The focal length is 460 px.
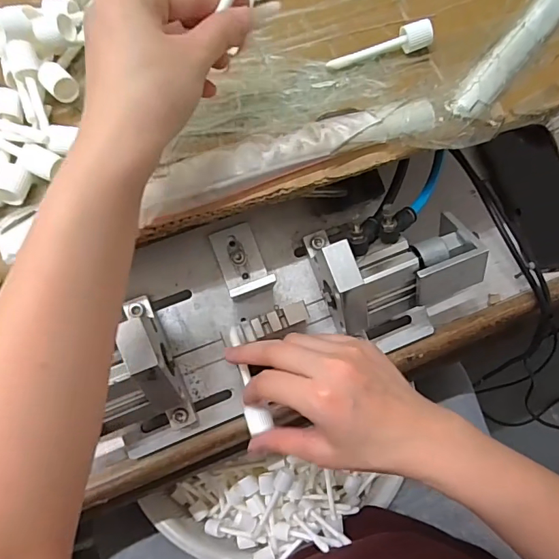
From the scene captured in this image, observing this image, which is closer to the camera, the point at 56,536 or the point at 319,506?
the point at 56,536

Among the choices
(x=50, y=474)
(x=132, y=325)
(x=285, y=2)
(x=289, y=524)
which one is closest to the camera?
(x=50, y=474)

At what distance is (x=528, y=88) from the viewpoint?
13.42 inches

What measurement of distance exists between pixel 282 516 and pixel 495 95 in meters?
0.454

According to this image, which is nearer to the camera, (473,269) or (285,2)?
(473,269)

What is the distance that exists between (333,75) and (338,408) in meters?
0.253

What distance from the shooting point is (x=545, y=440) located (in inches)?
44.42

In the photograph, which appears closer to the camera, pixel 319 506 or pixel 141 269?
pixel 141 269

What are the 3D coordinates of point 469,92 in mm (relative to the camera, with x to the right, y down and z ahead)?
(136, -133, 325)

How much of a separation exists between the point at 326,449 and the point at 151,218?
18.5 cm

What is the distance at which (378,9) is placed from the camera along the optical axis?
384mm

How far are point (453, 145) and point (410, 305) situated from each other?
0.126 m

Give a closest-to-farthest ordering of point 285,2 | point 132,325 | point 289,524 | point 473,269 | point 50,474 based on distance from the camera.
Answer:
point 50,474 → point 132,325 → point 473,269 → point 285,2 → point 289,524

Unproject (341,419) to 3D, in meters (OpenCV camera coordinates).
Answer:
(0.036, 0.082, 0.262)

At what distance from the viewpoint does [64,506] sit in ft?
0.740

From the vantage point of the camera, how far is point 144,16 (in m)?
0.234

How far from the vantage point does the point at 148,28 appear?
0.234m

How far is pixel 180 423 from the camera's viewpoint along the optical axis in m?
0.365

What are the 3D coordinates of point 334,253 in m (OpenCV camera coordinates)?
(0.041, -0.019, 0.332)

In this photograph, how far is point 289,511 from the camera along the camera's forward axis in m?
0.482

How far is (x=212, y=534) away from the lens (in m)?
0.524

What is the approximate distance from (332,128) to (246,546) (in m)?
0.453

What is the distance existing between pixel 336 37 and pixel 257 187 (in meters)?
0.156
